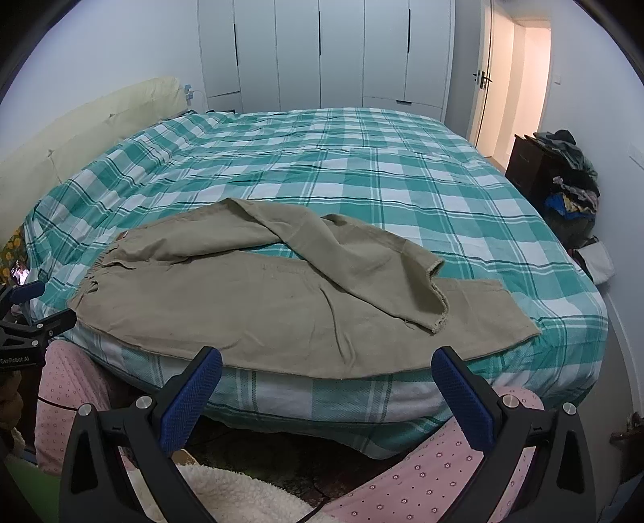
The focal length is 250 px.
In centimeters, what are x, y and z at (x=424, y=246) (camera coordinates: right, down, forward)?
(20.5, -6.2, 47.6)

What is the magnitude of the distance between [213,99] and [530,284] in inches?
110.70

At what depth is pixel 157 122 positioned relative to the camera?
1102 millimetres

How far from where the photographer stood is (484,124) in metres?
1.888

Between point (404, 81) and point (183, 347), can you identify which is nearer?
point (183, 347)

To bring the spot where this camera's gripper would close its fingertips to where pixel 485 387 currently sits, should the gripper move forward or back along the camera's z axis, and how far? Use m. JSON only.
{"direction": "back", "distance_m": 0.059}

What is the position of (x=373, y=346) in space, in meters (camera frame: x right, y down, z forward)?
(0.063, 0.089, 0.302)

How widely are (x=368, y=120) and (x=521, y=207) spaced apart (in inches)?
38.27

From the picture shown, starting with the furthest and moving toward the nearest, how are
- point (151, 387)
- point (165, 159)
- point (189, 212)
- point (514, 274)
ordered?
point (165, 159)
point (189, 212)
point (514, 274)
point (151, 387)

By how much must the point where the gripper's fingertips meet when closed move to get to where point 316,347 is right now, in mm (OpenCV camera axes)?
(-10, 54, 176)

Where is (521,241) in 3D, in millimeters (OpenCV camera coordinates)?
(486, -84, 462)

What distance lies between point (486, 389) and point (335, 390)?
0.249 meters

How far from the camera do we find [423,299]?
14.15 inches

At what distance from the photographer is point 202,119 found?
44.95 inches

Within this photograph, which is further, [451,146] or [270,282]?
[451,146]

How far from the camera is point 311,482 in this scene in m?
0.531

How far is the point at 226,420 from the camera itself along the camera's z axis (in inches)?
13.20

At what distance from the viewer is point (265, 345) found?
307mm

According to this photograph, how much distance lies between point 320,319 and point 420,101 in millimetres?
2426

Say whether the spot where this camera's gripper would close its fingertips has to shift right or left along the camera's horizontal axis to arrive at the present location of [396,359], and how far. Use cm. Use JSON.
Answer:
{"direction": "right", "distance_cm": 8.9}

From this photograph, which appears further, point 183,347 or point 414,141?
point 414,141

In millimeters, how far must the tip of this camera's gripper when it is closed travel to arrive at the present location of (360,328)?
203

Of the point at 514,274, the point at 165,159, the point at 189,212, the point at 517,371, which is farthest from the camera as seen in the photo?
the point at 165,159

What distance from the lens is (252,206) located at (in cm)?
53.9

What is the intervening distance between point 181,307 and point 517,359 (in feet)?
1.777

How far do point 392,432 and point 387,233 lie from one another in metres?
0.360

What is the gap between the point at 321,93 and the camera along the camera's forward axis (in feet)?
6.107
